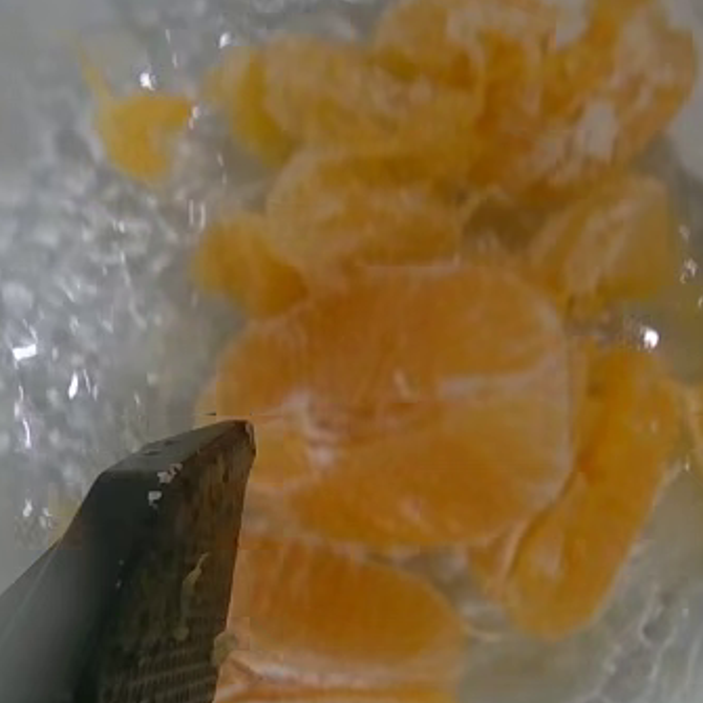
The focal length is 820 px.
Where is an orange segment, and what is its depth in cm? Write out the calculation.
Location: (406, 401)
Opposite edges: (242, 417), (567, 399)
Size in the image = √((567 - 242)² + (417 - 399)²) = 325 px
Actual size ≈ 4.8 cm
Distance from the camera = focal length · actual size / size in the image = 820 · 4.8 / 325 = 12.1 cm
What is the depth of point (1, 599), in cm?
6.5
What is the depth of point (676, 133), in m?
0.135
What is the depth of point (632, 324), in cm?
13.0
